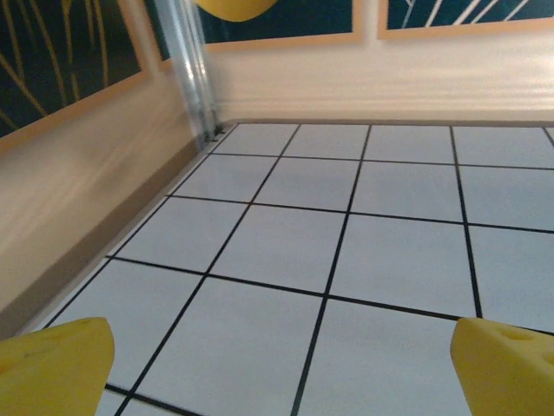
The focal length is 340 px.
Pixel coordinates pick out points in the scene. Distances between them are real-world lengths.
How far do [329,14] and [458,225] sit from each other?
0.31 metres

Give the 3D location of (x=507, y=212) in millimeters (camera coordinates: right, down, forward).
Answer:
(200, 4, 296)

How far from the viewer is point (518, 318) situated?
0.21 metres

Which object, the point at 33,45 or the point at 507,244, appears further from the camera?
the point at 33,45

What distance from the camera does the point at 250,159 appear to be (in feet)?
1.43

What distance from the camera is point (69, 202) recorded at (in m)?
0.36

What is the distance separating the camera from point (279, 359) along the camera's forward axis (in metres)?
0.21

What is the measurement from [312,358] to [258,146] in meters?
0.31

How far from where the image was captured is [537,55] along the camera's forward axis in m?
0.39

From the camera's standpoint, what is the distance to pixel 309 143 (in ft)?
1.48

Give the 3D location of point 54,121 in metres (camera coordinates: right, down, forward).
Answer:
(-0.221, -0.086, 0.337)

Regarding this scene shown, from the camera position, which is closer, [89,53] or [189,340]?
[189,340]

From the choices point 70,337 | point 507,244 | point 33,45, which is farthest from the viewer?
point 33,45

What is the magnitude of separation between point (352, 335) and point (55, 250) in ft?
1.00

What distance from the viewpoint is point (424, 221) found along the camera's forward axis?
30.1 centimetres

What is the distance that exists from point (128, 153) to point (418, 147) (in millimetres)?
356

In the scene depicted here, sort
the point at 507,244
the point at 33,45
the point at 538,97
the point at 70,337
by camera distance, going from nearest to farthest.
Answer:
the point at 70,337
the point at 507,244
the point at 33,45
the point at 538,97

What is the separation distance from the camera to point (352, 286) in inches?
9.93

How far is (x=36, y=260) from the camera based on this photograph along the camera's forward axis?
329mm

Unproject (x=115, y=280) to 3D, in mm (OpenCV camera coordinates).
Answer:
(-137, 62, 288)

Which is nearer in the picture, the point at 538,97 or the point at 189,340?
the point at 189,340

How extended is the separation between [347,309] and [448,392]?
0.07m

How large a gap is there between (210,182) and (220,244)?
11.3cm
